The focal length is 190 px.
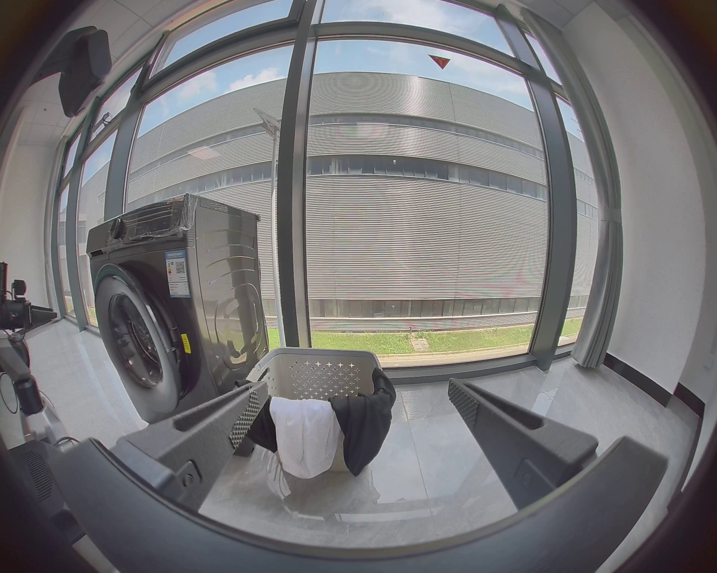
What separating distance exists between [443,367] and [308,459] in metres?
0.908

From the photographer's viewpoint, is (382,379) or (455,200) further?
(455,200)

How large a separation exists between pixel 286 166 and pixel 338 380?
34.37 inches

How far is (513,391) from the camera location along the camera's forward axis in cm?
81.1

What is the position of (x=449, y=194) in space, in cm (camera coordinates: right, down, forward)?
(45.3, -45.1, 85.1)

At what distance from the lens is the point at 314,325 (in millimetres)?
974

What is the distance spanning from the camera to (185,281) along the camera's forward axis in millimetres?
364

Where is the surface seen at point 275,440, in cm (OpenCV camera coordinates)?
(-22.0, 41.3, 41.3)

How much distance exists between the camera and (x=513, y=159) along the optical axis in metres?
0.806

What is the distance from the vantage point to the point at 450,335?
1.010 metres

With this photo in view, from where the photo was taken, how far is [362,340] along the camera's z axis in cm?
100.4

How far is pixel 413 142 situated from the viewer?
2.602ft

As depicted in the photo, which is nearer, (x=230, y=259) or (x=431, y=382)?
(x=230, y=259)

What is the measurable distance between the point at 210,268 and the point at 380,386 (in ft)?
1.820

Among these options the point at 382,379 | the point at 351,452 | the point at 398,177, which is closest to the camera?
the point at 351,452

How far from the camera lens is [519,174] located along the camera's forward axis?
824 mm

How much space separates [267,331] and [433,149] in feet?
4.033

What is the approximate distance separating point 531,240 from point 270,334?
1564mm

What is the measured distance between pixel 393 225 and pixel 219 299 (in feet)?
2.476

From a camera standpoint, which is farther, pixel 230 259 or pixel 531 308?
pixel 531 308

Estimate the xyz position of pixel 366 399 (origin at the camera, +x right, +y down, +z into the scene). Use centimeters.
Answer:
(2.1, 26.8, 42.4)

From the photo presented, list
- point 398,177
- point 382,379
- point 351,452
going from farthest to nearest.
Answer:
1. point 398,177
2. point 382,379
3. point 351,452

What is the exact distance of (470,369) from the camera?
100.3cm
